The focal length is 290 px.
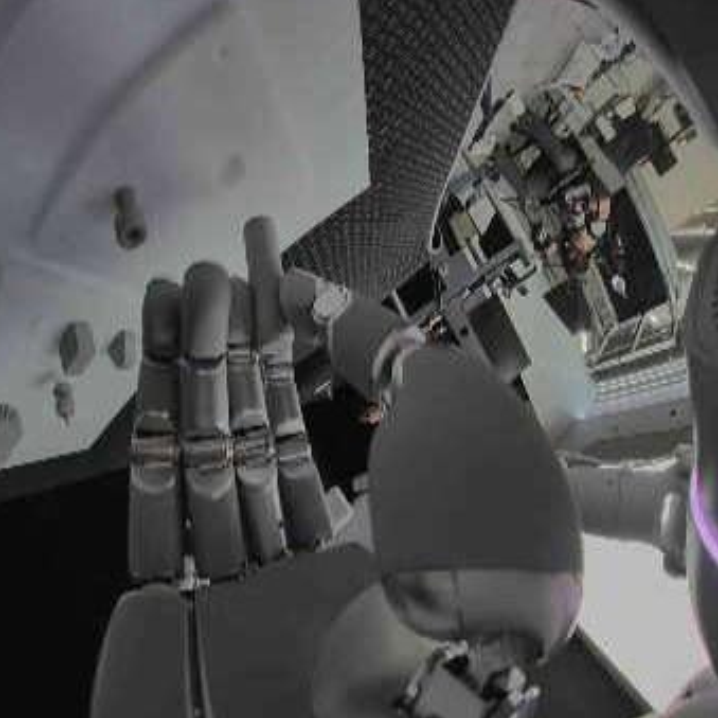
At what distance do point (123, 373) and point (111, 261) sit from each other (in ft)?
0.421

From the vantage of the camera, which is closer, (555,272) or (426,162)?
(426,162)

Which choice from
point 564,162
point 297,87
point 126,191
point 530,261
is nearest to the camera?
point 126,191

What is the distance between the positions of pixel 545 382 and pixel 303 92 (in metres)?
3.449

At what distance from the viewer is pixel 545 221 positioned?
2.269 meters

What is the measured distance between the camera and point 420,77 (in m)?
0.149

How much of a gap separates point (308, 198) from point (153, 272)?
10.8 cm

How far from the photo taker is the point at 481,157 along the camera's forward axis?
1928 millimetres

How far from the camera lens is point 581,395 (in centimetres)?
270.1

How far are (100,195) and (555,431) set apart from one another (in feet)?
12.242

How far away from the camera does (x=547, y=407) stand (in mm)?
2852

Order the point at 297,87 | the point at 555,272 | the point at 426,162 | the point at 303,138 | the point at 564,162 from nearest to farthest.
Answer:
the point at 297,87 → the point at 303,138 → the point at 426,162 → the point at 564,162 → the point at 555,272

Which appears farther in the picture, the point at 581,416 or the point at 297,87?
the point at 581,416

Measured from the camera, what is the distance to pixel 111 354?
0.474 ft

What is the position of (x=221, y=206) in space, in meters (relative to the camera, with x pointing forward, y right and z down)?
(0.137, -0.074, -0.068)

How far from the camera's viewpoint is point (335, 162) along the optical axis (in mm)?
170

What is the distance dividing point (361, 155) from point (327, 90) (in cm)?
6.3

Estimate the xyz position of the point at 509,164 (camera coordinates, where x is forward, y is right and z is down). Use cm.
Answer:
(187.0, 117.3, -121.3)

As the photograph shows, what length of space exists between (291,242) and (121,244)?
0.145 metres

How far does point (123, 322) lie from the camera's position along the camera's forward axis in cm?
14.5

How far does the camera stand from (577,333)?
253.9 centimetres

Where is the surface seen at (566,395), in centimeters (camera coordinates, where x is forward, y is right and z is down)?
(275.6, 236.1, 29.2)
